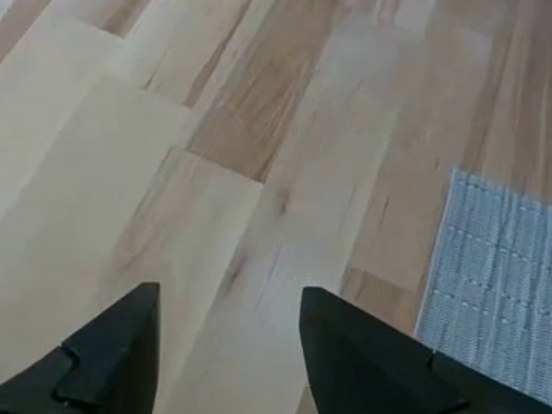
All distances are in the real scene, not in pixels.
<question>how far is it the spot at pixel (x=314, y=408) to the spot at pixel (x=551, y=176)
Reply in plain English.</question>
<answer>The real-world distance between the spot at pixel (x=314, y=408) and the spot at pixel (x=551, y=176) is approximately 0.157 m.</answer>
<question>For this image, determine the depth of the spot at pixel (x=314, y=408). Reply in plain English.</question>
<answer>The depth at the spot at pixel (x=314, y=408) is 0.182 m.</answer>
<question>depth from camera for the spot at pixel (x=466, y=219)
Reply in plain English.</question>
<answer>The spot at pixel (x=466, y=219) appears at a camera distance of 0.231 m.</answer>
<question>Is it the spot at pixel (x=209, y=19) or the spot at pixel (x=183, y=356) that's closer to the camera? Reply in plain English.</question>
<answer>Comparing how far the spot at pixel (x=209, y=19) and the spot at pixel (x=183, y=356) are from the camera, the nearer is the spot at pixel (x=183, y=356).</answer>
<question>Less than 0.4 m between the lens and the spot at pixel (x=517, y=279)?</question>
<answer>Yes.</answer>
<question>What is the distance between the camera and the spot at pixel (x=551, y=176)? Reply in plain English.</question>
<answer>The depth at the spot at pixel (x=551, y=176) is 0.251 m.</answer>
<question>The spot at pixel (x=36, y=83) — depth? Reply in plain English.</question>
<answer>The picture puts the spot at pixel (x=36, y=83) at a depth of 0.214 m.</answer>
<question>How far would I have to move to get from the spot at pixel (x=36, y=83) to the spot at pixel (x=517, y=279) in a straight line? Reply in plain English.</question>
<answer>The distance separating the spot at pixel (x=36, y=83) and the spot at pixel (x=517, y=279) is roughly 0.225 m.</answer>
